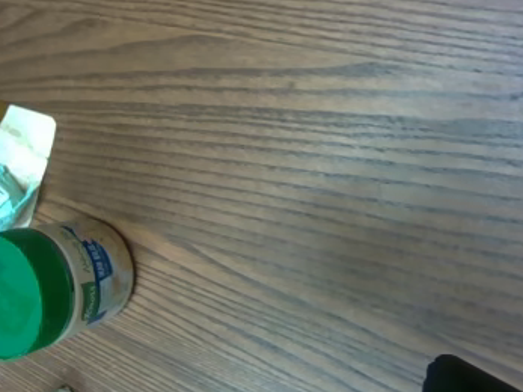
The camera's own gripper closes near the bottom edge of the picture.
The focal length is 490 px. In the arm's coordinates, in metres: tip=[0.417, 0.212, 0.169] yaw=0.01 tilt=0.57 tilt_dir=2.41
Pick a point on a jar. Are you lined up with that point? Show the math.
Jar: pixel (42, 276)
Going straight down, the gripper lands at: (337, 250)
Gap right in the picture ≈ -0.128 m
Gap up in the picture ≈ -0.011 m
Picture right, in the arm's axes = (cos(yaw), sin(yaw)) = (cos(0.01), sin(0.01)) = (1.000, 0.010)
Picture up, in the arm's axes = (-sin(yaw), cos(yaw)) = (-0.010, 1.000)
Move = gap right · picture right + gap up · picture up = -0.128 · (1.000, 0.010) + (-0.011) · (-0.010, 1.000) = (-0.128, -0.012) m
Goal = tip + move = (0.417, 0.212) + (-0.128, -0.012) = (0.289, 0.200) m
Distance to move = √((-0.128)² + (-0.012)²) = 0.129 m
Lined up (within 0.02 m)? 0.129 ≥ 0.02, so no
